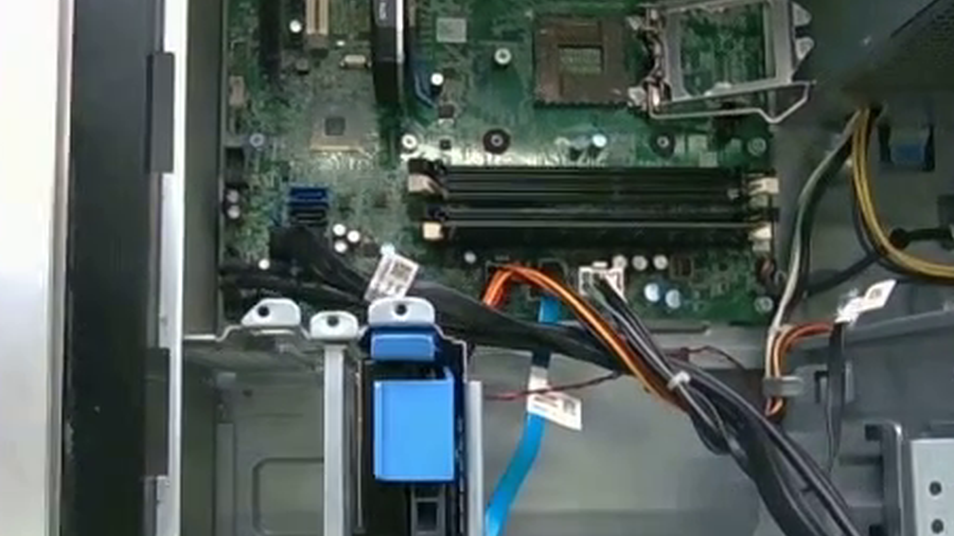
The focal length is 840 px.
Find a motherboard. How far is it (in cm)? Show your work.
Location: (511, 43)
Endpoints: (227, 60), (791, 81)
Span in the image = sqrt((791 - 227)^2 + (81 - 60)^2) = 564 px
Actual span ≈ 24.3 cm
Distance from the camera = focal length * actual span / span in the image = 840 * 24.3 / 564 = 36.2 cm
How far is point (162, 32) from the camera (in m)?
0.214
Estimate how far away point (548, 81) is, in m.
0.374
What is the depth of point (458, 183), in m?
0.363
